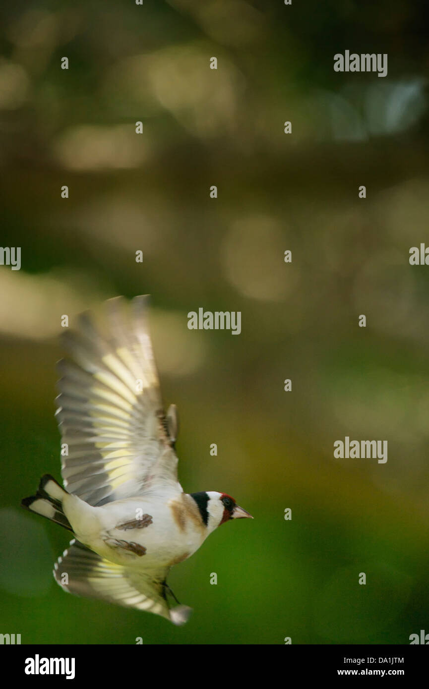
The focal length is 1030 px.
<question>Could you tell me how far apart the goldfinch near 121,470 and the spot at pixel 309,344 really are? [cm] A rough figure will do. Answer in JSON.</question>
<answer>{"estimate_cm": 23}</answer>
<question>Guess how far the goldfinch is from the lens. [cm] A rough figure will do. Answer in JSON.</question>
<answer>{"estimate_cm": 55}</answer>
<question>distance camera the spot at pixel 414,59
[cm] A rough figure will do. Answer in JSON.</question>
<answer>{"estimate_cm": 75}</answer>
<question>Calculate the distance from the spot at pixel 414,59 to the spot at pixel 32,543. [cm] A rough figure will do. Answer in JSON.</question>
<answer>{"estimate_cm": 44}</answer>
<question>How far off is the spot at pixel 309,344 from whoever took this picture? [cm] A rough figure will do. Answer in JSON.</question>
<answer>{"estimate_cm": 74}</answer>
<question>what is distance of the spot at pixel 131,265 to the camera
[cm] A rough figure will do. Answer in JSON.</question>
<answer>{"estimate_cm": 74}</answer>
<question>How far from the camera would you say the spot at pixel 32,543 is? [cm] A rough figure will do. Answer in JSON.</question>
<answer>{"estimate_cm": 71}</answer>
